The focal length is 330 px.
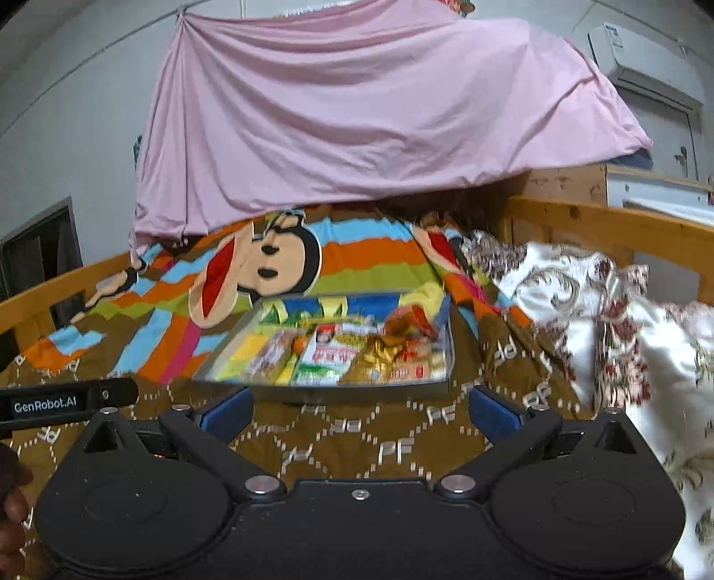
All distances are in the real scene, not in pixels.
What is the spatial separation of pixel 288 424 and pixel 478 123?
74.4cm

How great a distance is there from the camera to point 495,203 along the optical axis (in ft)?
2.704

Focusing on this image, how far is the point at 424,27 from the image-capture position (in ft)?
2.104

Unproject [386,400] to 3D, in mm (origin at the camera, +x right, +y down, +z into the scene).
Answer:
(30, 104, 370)

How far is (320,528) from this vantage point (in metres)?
0.045

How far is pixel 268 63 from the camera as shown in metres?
0.794

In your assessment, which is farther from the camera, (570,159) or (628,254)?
(570,159)

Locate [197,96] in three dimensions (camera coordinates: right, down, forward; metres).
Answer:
(-0.574, -0.753, 0.906)

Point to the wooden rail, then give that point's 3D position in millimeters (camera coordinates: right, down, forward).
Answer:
(625, 223), at (376, -121, 351)

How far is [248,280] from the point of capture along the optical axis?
0.680 m

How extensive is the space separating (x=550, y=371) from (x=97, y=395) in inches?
14.47

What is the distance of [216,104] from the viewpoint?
0.904 m

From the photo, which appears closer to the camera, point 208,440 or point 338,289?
point 208,440

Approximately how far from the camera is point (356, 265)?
673 millimetres

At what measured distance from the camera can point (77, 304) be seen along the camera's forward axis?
2.054 feet

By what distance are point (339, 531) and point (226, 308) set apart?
2.089ft

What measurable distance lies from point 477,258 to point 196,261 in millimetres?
666

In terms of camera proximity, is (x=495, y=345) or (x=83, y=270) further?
(x=83, y=270)
